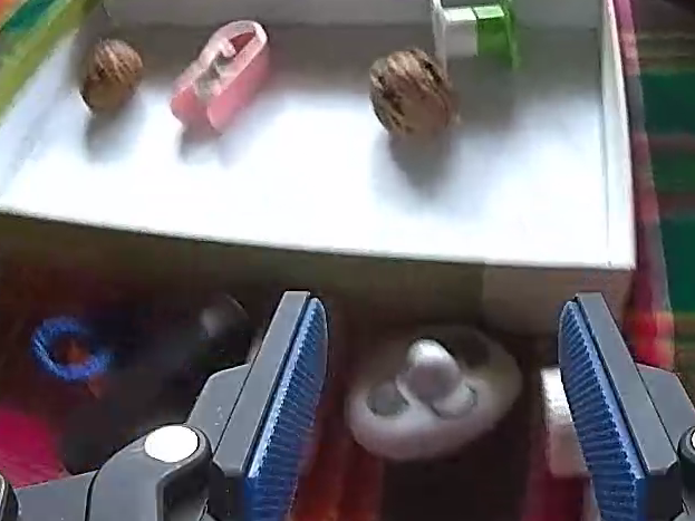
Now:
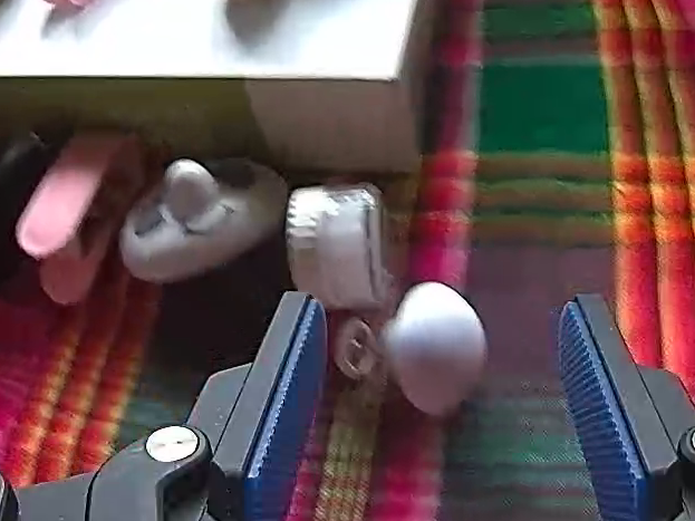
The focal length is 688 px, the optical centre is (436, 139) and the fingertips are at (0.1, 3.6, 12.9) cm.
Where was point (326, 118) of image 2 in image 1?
[558, 298]
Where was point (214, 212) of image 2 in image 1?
[460, 394]
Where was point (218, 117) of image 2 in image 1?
[436, 288]
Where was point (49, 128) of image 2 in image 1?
[235, 286]
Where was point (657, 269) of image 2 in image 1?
out of view
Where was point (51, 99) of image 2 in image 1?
[242, 256]
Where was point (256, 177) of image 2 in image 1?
[488, 353]
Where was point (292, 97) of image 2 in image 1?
[529, 280]
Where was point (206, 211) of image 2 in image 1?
[452, 392]
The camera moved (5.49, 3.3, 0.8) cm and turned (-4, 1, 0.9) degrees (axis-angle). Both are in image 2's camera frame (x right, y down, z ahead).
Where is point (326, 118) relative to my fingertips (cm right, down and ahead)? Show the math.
Match in image 1: (558, 298)
Lens distortion: small
Without the rotation = (558, 298) rotated by (4, -1, -0.9) degrees = (546, 246)
Shift in x = 546 - 326 = 220 px
Pixels from centre = 546 - 436 = 110 px
Depth = (focal length * move right - pixels from centre * move ahead) / shift = (688 * 5.49 - 110 * 0.8) / 220 = (3777.12 - 88) / 220 = 3689.12 / 220 = 16.8 cm
Right of the camera = (x - centre x) * depth / focal length = (326 - 436) * 16.8 / 688 = -2.7 cm
Down from the camera = (y - centre y) * depth / focal length = (118 - 139) * 16.8 / 688 = -0.5 cm
Offset = (right, down, depth) - fingertips = (-2.7, -0.5, 16.8) - (0.1, 3.6, 12.9) = (-2.8, -4.1, 3.9) cm
Between the fingers? no
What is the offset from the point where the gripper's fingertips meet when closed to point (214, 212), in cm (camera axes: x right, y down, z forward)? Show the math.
Match in image 1: (460, 394)
Lens distortion: small
Without the rotation = (460, 394) rotated by (4, -1, -0.9) degrees = (451, 340)
Shift in x = 451 - 214 = 237 px
Pixels from centre = 451 - 436 = 15 px
Depth = (focal length * move right - pixels from centre * move ahead) / shift = (688 * 5.49 - 15 * 0.8) / 237 = (3777.12 - 12) / 237 = 3765.12 / 237 = 15.9 cm
Right of the camera ≈ -5.3 cm
Down from the camera ≈ 1.8 cm
Offset = (right, down, depth) - fingertips = (-5.3, 1.8, 15.9) - (0.1, 3.6, 12.9) = (-5.4, -1.8, 3.0) cm
Between the fingers? no
